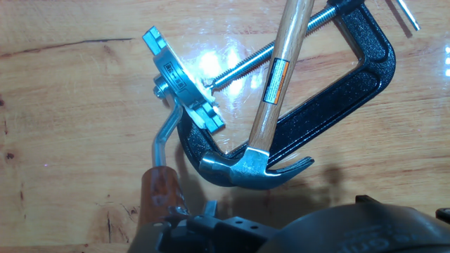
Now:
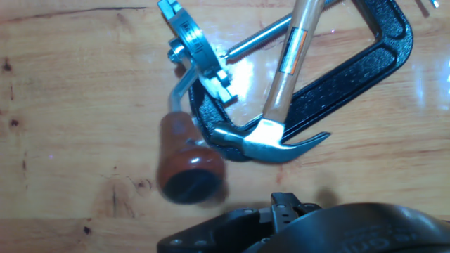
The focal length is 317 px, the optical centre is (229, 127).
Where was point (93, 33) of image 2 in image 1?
[82, 65]
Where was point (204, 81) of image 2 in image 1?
[190, 112]
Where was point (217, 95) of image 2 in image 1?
[204, 126]
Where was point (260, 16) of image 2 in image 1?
[245, 43]
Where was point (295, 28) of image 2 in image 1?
[277, 59]
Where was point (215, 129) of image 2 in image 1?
[203, 159]
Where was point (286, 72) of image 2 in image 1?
[270, 102]
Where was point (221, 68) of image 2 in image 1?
[206, 101]
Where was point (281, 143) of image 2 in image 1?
[267, 170]
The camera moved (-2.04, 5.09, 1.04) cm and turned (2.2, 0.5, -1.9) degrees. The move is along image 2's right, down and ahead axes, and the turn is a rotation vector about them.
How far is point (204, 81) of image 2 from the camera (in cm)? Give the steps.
Same point in image 1: (190, 112)
Lens distortion: small
Corrected for the turn = (190, 112) rotated by (-2.2, -0.5, 1.9) degrees = (188, 123)
Disparity in y = 123 - 81 = 42 px
Pixels from centre = 123 - 127 = -4 px
Depth = (focal length * move down - pixels from centre * move ahead) / disparity = (317 * 5.09 - (-4) * 1.04) / 42 = (1613.53 - (-4.16)) / 42 = 1617.69 / 42 = 38.5 cm
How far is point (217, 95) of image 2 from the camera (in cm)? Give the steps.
Same point in image 1: (204, 126)
Lens distortion: small
Corrected for the turn = (204, 126) rotated by (-2.2, -0.5, 1.9) degrees = (201, 137)
Disparity in y = 137 - 95 = 42 px
Pixels from centre = 137 - 127 = 10 px
Depth = (focal length * move down - pixels from centre * move ahead) / disparity = (317 * 5.09 - 10 * 1.04) / 42 = (1613.53 - 10.4) / 42 = 1603.13 / 42 = 38.2 cm
